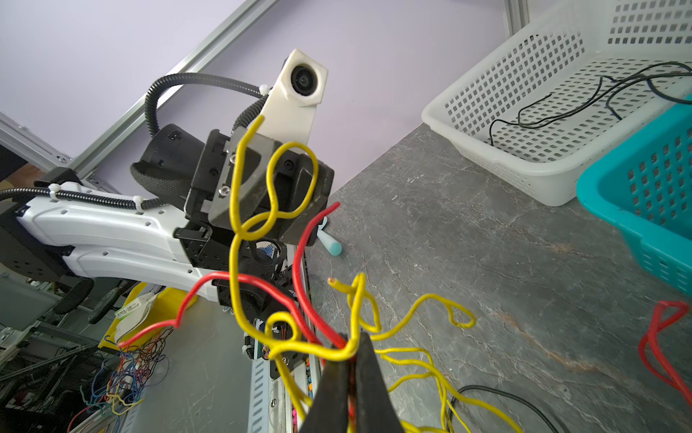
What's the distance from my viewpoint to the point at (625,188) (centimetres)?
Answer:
20.5 cm from the camera.
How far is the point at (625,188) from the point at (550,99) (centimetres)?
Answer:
Roughly 28.5 cm.
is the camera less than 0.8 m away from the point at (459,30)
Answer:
yes
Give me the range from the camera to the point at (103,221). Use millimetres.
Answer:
Around 268 mm.
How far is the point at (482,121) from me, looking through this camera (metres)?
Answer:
About 0.443 m.
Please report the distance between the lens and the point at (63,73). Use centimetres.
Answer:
Looks like 45.4 cm.
